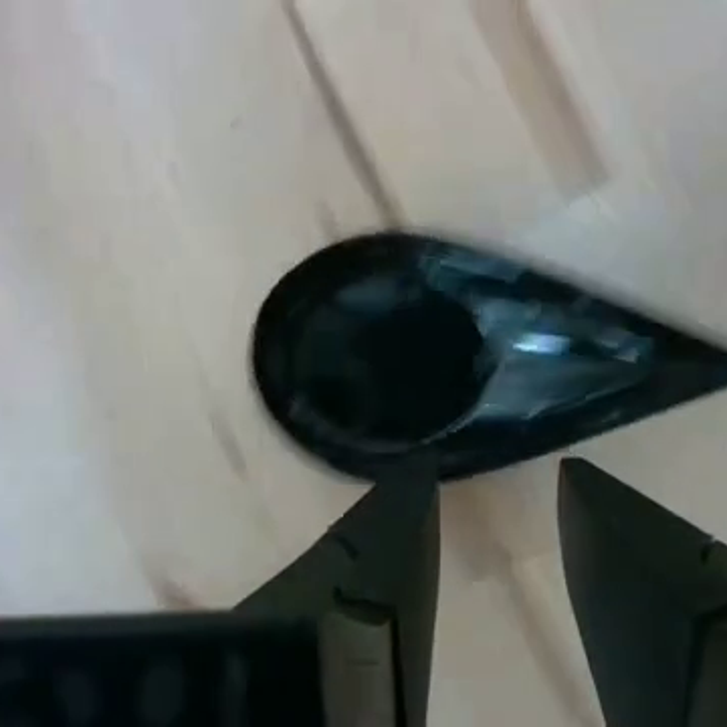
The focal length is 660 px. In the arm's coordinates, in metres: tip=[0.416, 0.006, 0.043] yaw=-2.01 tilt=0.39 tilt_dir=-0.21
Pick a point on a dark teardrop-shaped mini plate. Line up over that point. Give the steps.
Dark teardrop-shaped mini plate: pixel (461, 364)
Going straight down, the gripper lands at: (507, 465)
Gap right in the picture ≈ -0.009 m
Gap up in the picture ≈ 0.021 m
Picture right, in the arm's axes = (cos(yaw), sin(yaw)) = (cos(-2.01), sin(-2.01)) = (-0.425, -0.905)
Picture up, in the arm's axes = (-sin(yaw), cos(yaw)) = (0.905, -0.425)
Move = gap right × picture right + gap up × picture up = -0.009 × (-0.425, -0.905) + 0.021 × (0.905, -0.425) = (0.023, -0.001) m
Target = tip + move = (0.416, 0.006) + (0.023, -0.001) = (0.439, 0.005) m
Length of the move = √(0.023² + (-0.001)²) = 0.023 m
Lined up before moving (within 0.02 m)? 0.023 ≥ 0.02, so no
